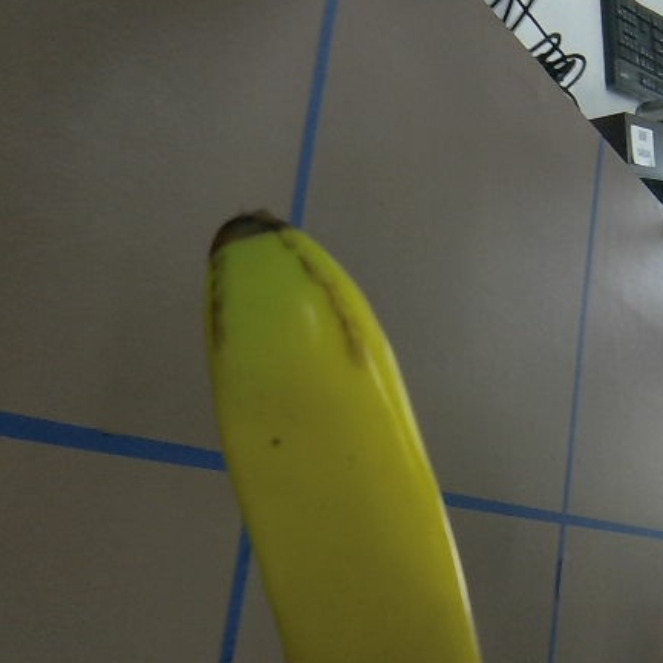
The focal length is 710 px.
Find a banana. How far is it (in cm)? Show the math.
Location: (322, 446)
Endpoints: (237, 494), (421, 441)
Span in pixels = sqrt((421 - 237)^2 + (494 - 441)^2) = 191 px
Real span: about 3.6 cm
Depth = focal length * real span / span in pixels = 710 * 3.6 / 191 = 13.4 cm
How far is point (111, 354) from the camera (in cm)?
33.4
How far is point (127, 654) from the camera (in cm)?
34.0
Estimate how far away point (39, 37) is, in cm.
30.9
